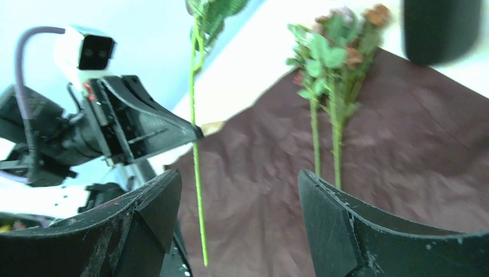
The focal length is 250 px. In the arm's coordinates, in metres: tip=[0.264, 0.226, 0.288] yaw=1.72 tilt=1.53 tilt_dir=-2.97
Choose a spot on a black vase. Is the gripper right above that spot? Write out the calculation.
Black vase: at (442, 21)
Where the gripper would land: (346, 260)
Offset right in the picture ~ 0.216 m
Offset up in the picture ~ 0.259 m
Picture right, in the arm's axes = (cos(yaw), sin(yaw)) = (cos(1.72), sin(1.72)) = (-0.149, 0.989)
Picture up, in the arm's axes = (-sin(yaw), cos(yaw)) = (-0.989, -0.149)
Move = offset right * picture right + offset up * picture up = 0.216 * (-0.149, 0.989) + 0.259 * (-0.989, -0.149) = (-0.288, 0.175) m
Target = tip + move = (0.264, 0.226) + (-0.288, 0.175) = (-0.024, 0.401) m
Distance to move = sqrt((-0.288)**2 + 0.175**2) = 0.337 m
Lined up (within 0.02 m)? 0.337 >= 0.02, so no
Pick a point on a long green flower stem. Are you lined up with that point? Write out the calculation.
Long green flower stem: at (198, 38)
Where the gripper would land: (346, 260)
Offset right in the picture ~ -0.037 m
Offset up in the picture ~ 0.153 m
Picture right, in the arm's axes = (cos(yaw), sin(yaw)) = (cos(1.72), sin(1.72)) = (-0.149, 0.989)
Picture up, in the arm's axes = (-sin(yaw), cos(yaw)) = (-0.989, -0.149)
Move = offset right * picture right + offset up * picture up = -0.037 * (-0.149, 0.989) + 0.153 * (-0.989, -0.149) = (-0.146, -0.059) m
Target = tip + move = (0.264, 0.226) + (-0.146, -0.059) = (0.118, 0.167) m
Distance to move = sqrt((-0.146)**2 + (-0.059)**2) = 0.157 m
Lined up (within 0.02 m)? 0.157 >= 0.02, so no
